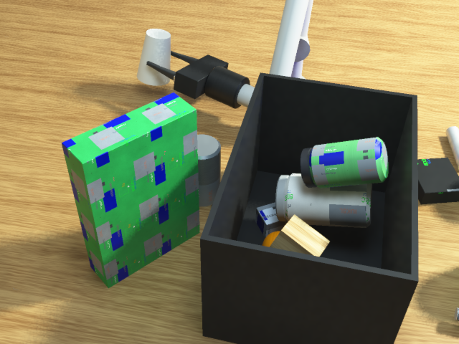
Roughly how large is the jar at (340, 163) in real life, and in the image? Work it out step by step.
Physical span: about 12.9 cm
Opposite edges: (300, 167), (387, 159)
Span in pixels = sqrt((387 - 300)^2 + (167 - 159)^2) = 87 px
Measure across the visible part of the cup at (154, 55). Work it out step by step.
Physical span: about 11.7 cm
Opposite edges: (152, 84), (156, 29)
Span in pixels = sqrt((156 - 152)^2 + (84 - 29)^2) = 55 px
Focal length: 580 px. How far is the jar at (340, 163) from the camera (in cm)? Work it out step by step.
Distance from the camera = focal length * physical span / span in pixels = 580 * 12.9 / 87 = 86.0 cm
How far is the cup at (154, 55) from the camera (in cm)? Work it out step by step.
Distance from the camera = focal length * physical span / span in pixels = 580 * 11.7 / 55 = 123.4 cm
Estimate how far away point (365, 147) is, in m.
0.826
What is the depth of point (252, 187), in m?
1.074
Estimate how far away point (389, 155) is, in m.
1.015
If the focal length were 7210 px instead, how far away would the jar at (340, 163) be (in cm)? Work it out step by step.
Distance from the camera = focal length * physical span / span in pixels = 7210 * 12.9 / 87 = 1069.1 cm
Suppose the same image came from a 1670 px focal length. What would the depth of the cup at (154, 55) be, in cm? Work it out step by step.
Distance from the camera = focal length * physical span / span in pixels = 1670 * 11.7 / 55 = 355.3 cm
